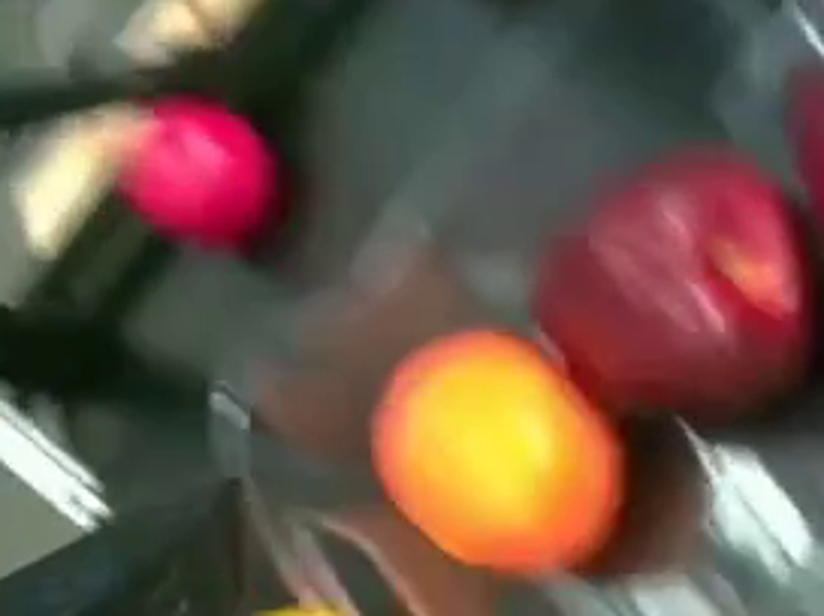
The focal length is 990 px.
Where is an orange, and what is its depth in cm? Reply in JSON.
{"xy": [496, 445], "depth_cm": 29.4}
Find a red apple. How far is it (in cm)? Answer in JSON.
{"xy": [677, 282], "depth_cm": 26.7}
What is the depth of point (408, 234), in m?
0.444
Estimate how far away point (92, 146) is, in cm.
64.5
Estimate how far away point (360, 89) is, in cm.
49.9
